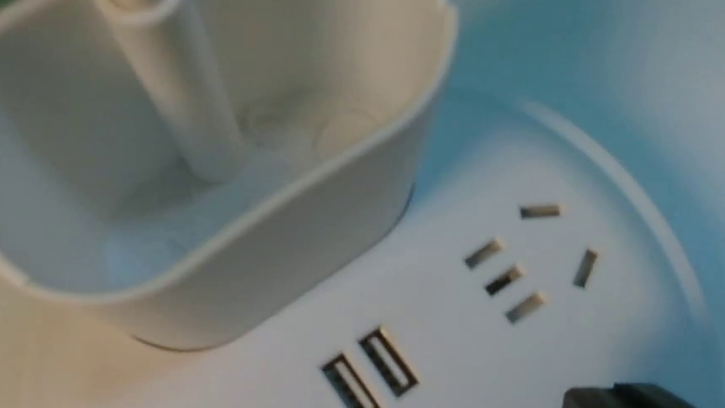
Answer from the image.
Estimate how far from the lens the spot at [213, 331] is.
0.128 metres

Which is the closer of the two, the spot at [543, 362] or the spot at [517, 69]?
the spot at [543, 362]

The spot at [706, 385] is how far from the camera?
0.144 metres

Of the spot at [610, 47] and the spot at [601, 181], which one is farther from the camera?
the spot at [610, 47]

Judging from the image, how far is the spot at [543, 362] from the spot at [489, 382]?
0.011 metres

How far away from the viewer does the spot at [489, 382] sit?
0.137 metres

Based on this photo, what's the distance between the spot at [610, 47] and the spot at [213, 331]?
0.119 metres

